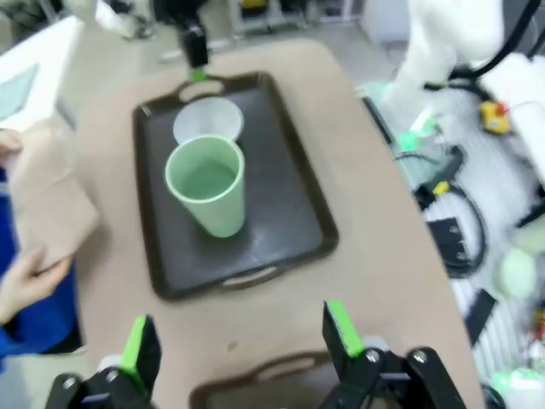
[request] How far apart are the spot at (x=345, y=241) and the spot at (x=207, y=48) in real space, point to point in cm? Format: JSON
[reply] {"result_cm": 34.3}
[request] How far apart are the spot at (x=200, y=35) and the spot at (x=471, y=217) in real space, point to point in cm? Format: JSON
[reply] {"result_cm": 68.8}
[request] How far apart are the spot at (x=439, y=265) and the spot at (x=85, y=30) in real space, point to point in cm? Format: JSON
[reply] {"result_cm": 304.5}
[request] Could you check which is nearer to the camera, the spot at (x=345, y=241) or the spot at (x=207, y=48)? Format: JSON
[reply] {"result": "spot at (x=207, y=48)"}
